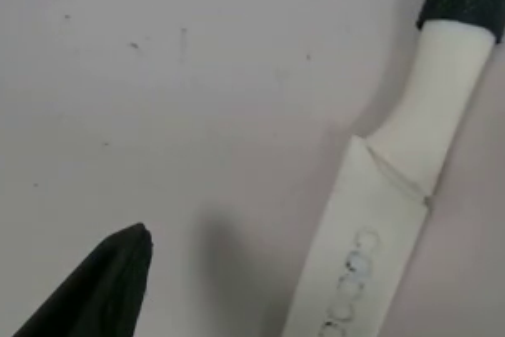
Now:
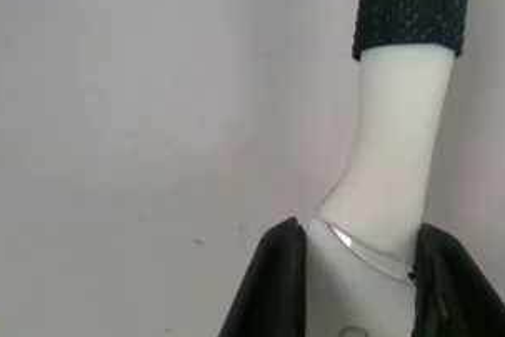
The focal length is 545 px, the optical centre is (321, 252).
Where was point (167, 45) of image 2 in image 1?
out of view
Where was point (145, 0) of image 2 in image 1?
out of view
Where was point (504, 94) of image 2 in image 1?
out of view
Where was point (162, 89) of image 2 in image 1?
out of view
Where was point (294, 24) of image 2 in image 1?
out of view
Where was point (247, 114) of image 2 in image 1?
out of view
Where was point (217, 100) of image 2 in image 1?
out of view
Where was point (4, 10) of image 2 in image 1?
out of view
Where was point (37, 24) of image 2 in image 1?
out of view
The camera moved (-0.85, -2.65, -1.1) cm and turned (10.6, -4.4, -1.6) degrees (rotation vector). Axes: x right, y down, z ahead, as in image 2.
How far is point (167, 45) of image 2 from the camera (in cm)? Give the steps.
Match in image 1: out of view, so can't triangulate
Depth: about 15.3 cm
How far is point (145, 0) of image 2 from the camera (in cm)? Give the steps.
Match in image 1: out of view, so can't triangulate
Depth: about 15.4 cm
